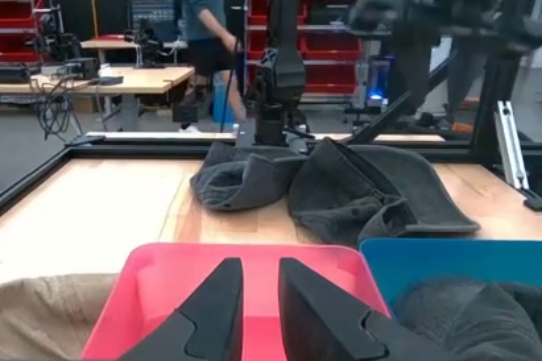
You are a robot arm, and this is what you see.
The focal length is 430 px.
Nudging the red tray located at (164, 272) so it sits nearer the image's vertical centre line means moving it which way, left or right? right
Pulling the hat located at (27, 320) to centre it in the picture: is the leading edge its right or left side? right
